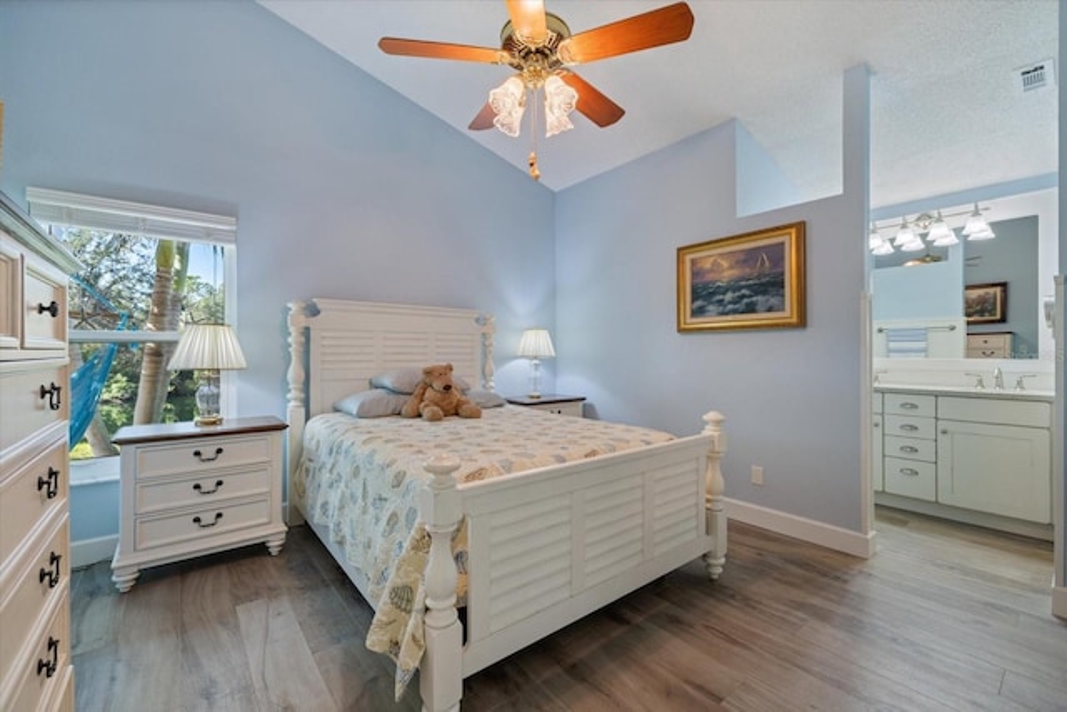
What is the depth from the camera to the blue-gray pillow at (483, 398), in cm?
331.1
